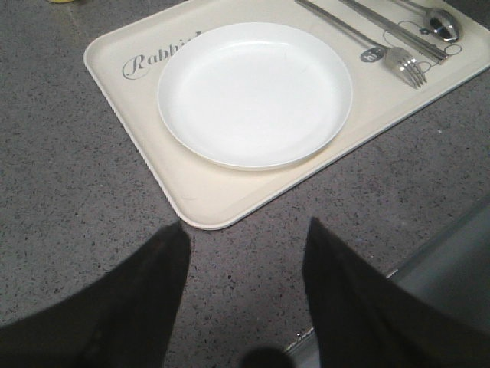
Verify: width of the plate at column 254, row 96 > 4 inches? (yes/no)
Yes

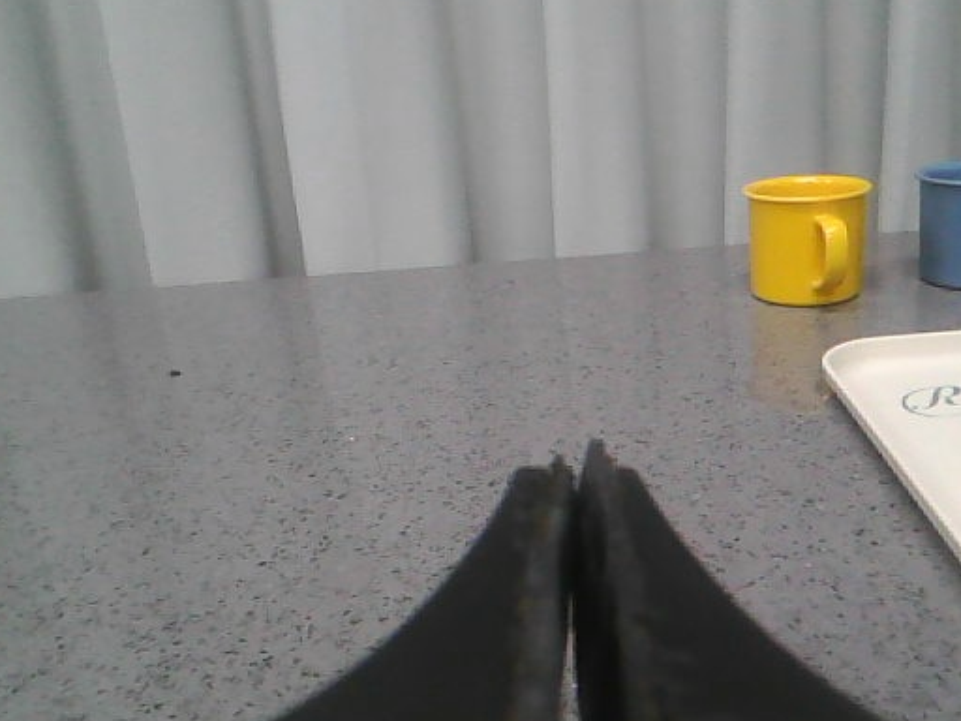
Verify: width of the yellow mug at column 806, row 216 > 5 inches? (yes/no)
No

